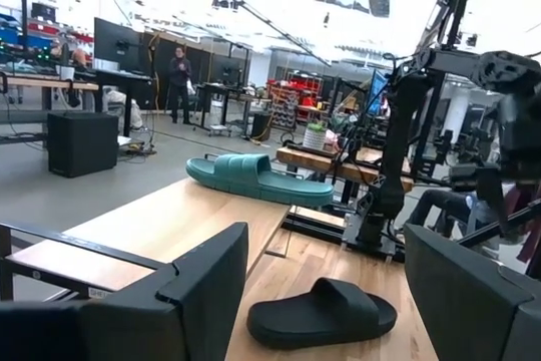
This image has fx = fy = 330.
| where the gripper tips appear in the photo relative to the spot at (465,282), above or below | above |
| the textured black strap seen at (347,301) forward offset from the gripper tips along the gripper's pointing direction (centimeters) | 29 |
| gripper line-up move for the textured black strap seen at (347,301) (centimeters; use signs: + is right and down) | [+6, +27] |
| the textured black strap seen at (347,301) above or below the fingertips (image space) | below |
